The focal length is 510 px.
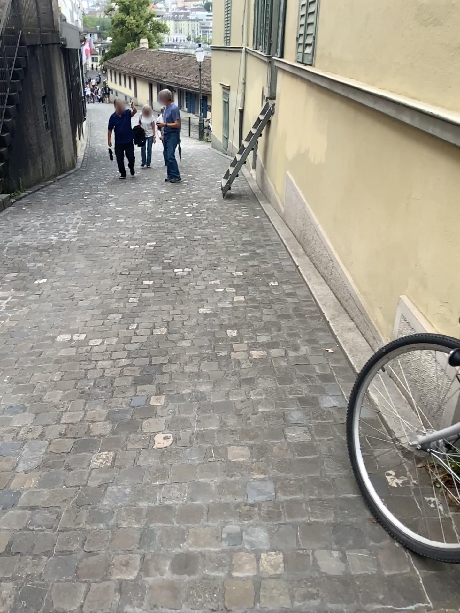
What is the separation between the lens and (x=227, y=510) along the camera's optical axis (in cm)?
181

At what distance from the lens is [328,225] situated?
398 cm

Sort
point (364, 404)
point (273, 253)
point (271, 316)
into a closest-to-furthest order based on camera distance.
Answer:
point (364, 404) → point (271, 316) → point (273, 253)

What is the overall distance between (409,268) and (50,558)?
6.17ft

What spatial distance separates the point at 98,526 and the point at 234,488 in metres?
0.50

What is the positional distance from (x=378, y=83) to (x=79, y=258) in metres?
3.13

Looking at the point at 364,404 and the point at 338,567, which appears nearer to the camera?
the point at 338,567

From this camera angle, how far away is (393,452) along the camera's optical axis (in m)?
2.06

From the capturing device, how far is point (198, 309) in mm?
3605

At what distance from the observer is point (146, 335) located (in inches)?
126

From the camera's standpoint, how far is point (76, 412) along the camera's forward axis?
2.42 m

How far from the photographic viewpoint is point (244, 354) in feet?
9.59

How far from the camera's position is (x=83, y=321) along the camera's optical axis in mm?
3445

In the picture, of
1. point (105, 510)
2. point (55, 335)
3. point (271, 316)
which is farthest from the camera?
point (271, 316)

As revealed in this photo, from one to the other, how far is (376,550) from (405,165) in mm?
1700

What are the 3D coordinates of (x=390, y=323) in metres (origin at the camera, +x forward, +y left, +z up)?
(2.58, -0.82, -0.12)

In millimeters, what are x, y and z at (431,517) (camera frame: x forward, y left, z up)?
(1748, -695, -748)

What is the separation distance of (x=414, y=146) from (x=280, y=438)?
1451mm

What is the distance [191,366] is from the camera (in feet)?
9.18

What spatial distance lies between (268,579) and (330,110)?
134 inches

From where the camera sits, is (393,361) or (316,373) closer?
(393,361)

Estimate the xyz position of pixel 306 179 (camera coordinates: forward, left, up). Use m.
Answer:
(4.82, -0.74, 1.14)

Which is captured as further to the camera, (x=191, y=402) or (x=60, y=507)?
(x=191, y=402)
